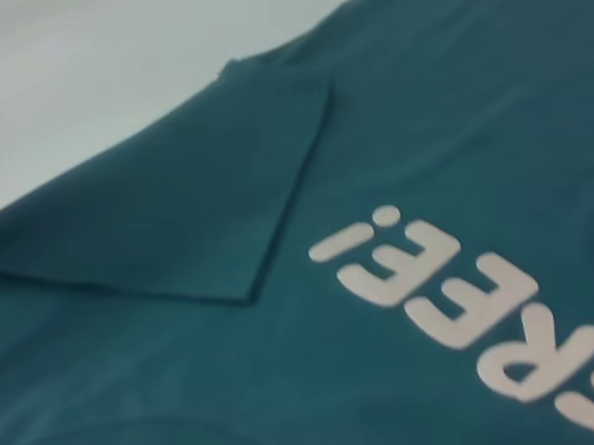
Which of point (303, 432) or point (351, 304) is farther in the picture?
point (351, 304)

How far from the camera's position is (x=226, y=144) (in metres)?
0.49

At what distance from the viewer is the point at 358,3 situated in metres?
0.58

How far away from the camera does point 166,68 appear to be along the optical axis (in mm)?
589

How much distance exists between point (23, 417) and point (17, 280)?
0.305ft

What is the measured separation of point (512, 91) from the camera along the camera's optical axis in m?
0.48

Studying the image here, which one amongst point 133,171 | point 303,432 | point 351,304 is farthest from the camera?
point 133,171

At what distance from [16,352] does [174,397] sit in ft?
0.30

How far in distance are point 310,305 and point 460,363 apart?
0.07 metres

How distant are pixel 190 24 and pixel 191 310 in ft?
0.98

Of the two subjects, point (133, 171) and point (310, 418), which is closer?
point (310, 418)

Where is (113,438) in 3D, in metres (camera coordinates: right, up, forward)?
(-0.076, -0.090, 0.352)

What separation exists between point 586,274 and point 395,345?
87mm

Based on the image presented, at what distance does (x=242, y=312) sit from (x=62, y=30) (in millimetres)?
369

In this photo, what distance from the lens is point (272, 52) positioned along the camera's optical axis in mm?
544

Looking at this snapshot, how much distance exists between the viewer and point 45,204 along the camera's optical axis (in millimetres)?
478

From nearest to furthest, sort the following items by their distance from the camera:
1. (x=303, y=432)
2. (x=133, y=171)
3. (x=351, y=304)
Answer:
(x=303, y=432), (x=351, y=304), (x=133, y=171)

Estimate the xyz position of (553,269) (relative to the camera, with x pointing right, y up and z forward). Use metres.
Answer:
(0.110, -0.020, 0.376)

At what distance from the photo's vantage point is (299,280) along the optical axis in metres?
0.40

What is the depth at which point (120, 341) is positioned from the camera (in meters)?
0.39

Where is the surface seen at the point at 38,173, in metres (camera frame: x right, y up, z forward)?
(-0.159, 0.030, 0.522)

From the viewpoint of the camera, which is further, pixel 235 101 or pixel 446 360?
pixel 235 101

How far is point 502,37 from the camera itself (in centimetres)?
52.0
